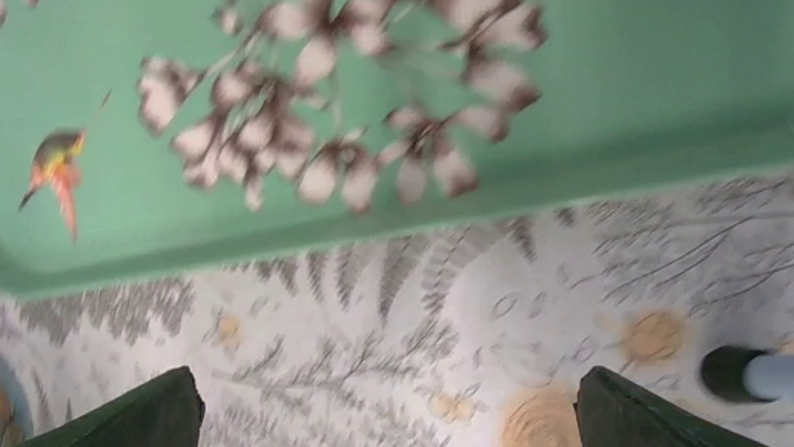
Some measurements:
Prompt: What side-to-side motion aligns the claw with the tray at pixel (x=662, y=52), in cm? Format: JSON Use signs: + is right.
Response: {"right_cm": 9.1}

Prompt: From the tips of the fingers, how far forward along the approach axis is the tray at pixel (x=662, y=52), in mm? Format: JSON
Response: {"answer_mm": 120}

